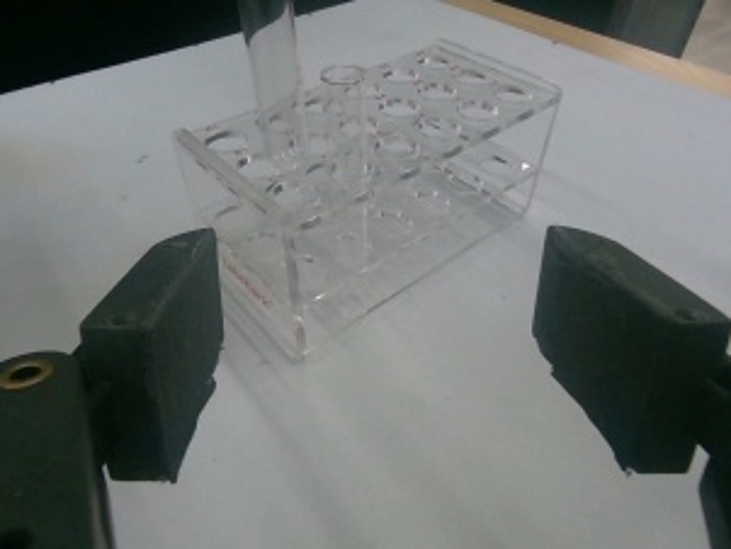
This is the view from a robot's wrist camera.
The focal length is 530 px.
Please tell me the depth of the surface at 129,304 as seen from the camera. [centimetres] Digits only. 7.3
camera distance: the surface at 426,428 less than the surface at 632,8? Yes.
What's the distance to the surface at 489,372 from the camera position? [centimetres] Digits only. 21.7
Can you tell how far the surface at 528,460 is from the camera? [centimetres] Digits only. 19.0
Distance between the surface at 129,304 and the surface at 528,460 please
[centimetres] Digits only. 16.1
What distance is the surface at 367,178 from the camera at? [centimetres] Digits only. 19.7
